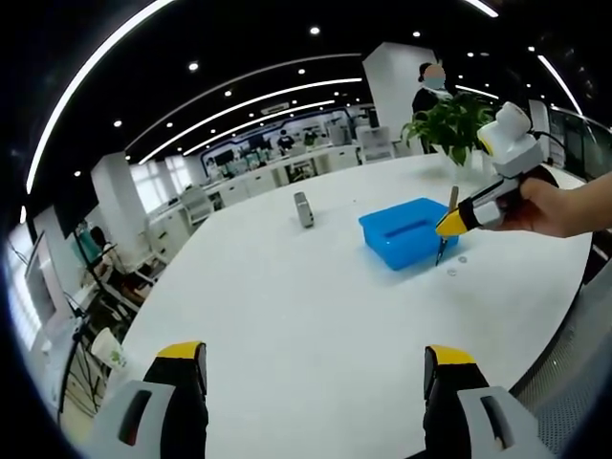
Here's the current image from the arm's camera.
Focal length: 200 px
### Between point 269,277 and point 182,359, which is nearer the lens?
point 182,359

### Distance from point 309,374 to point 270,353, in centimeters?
6.2 cm

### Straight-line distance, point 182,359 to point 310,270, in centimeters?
29.6 cm

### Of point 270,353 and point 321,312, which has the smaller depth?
point 270,353

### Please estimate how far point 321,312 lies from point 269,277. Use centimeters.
14.6 cm

